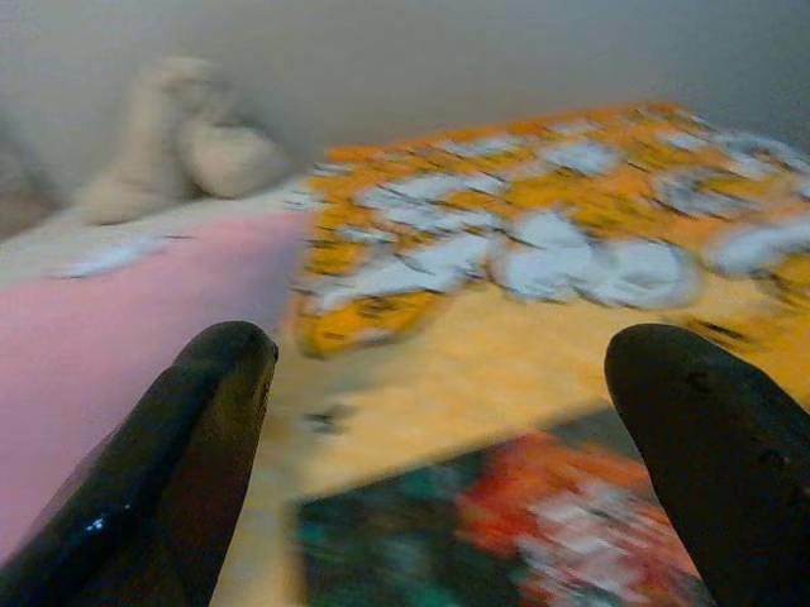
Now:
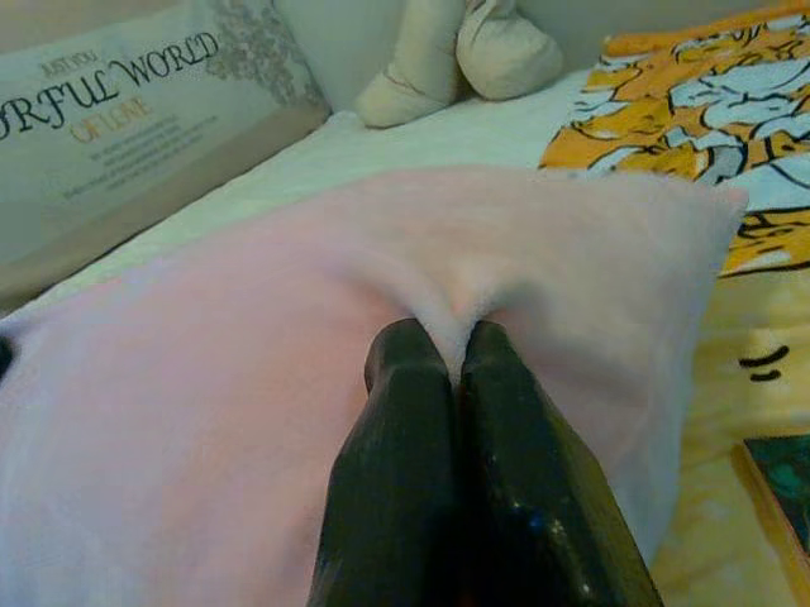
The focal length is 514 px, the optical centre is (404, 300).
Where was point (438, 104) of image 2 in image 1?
[168, 200]
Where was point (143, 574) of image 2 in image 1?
out of view
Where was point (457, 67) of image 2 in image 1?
[185, 168]
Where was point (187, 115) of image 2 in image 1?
out of view
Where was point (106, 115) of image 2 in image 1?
out of view
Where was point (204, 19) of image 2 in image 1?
out of view
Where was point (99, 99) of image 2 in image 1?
out of view
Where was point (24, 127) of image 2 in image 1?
out of view
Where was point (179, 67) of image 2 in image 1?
out of view
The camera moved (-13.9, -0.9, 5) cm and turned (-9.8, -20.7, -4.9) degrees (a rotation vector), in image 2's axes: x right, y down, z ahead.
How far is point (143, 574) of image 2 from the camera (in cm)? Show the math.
Same point in image 1: out of view, so can't triangulate
Estimated depth ≈ 9.6 cm
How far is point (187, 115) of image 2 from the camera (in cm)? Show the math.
Same point in image 1: out of view, so can't triangulate
Estimated depth ≈ 112.6 cm
